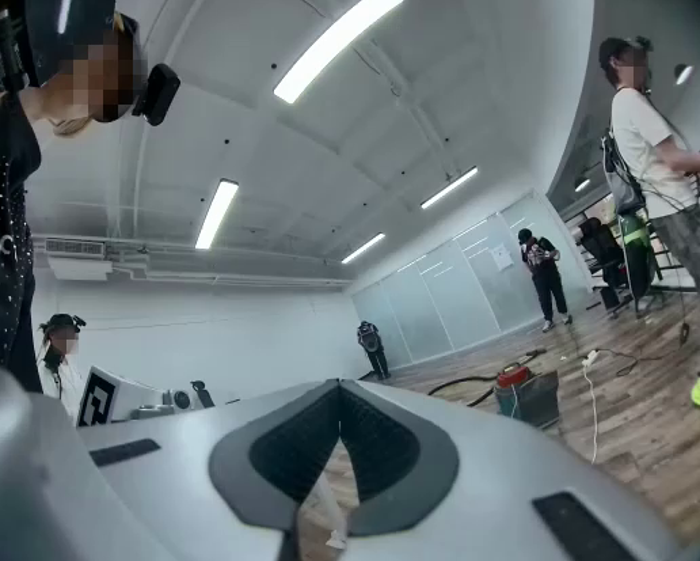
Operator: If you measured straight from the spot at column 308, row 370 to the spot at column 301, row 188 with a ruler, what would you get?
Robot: The distance is about 3.80 metres.
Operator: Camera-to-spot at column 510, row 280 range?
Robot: Depth: 3.82 metres.
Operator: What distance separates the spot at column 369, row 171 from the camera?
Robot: Approximately 3.80 metres.
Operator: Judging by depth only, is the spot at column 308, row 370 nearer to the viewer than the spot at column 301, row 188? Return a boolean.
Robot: false
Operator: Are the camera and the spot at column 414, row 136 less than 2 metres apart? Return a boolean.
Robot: false
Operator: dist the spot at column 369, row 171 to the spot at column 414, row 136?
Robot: That's roughly 1.07 metres.
